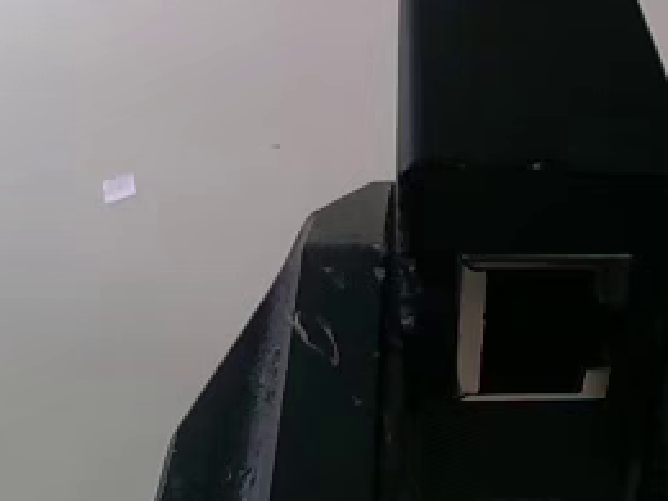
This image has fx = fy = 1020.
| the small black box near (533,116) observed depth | 71 millimeters |
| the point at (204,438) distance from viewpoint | 68 millimeters |
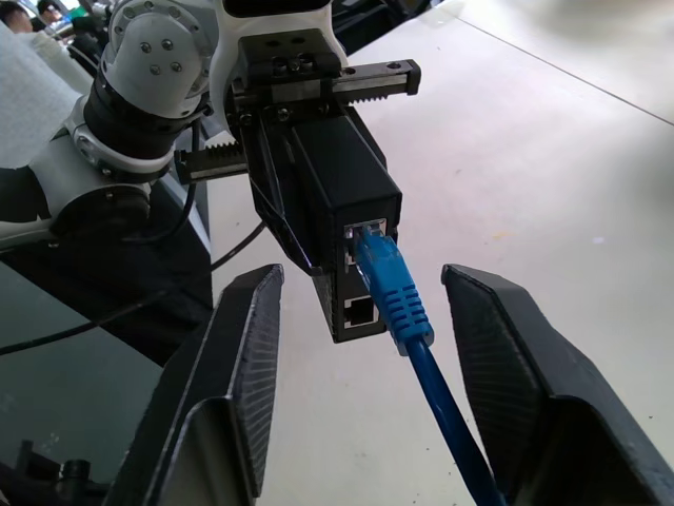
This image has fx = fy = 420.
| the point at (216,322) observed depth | 72 millimeters |
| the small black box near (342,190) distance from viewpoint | 112 millimeters |
